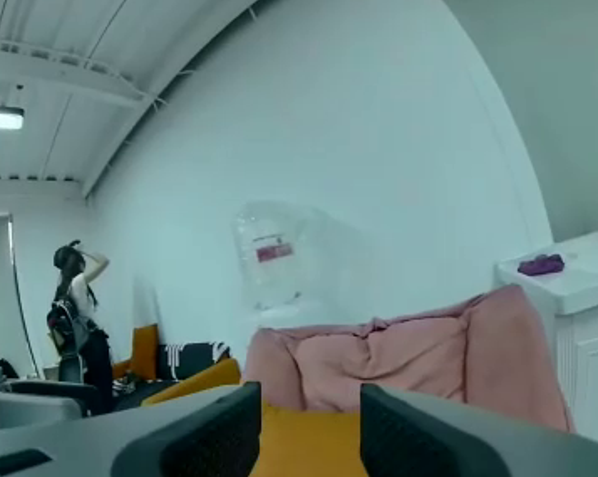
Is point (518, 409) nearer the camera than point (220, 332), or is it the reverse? Point (518, 409).
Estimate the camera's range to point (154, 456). 41 mm.
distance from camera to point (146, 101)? 1899 mm.
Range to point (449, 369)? 385 mm.
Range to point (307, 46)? 1286 mm.
